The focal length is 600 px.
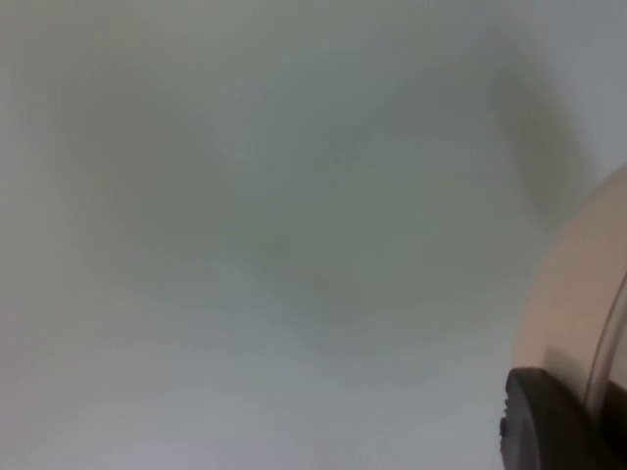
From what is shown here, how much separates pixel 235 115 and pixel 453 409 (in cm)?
16.8

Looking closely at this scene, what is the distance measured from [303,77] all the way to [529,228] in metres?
0.122

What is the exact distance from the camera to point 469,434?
0.282 meters

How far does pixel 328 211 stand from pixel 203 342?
0.272ft

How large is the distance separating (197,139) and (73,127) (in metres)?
0.054

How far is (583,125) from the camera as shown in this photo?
27.0 cm

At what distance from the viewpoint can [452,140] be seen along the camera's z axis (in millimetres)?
270

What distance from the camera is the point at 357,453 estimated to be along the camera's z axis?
0.282m

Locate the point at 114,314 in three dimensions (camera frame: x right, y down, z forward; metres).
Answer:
(-0.092, 0.031, 0.275)

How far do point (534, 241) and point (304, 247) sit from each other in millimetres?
105

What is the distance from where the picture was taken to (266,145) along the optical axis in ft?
0.883

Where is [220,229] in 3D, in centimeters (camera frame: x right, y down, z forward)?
(-4.4, -0.7, 27.2)

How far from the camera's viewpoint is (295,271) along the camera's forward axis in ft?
0.900

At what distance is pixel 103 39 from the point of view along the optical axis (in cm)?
26.5

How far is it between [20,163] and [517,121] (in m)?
0.222

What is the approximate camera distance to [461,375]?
0.917 ft

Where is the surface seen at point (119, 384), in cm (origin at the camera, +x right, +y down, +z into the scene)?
(-9.1, 6.4, 27.8)

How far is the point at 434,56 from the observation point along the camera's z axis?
10.51 inches
